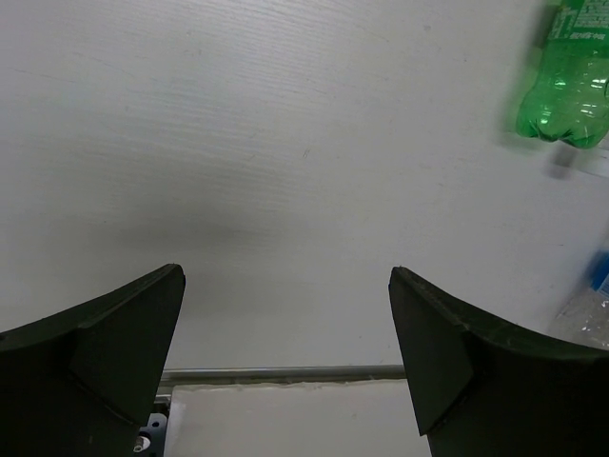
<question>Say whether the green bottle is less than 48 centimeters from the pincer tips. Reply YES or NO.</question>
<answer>YES</answer>
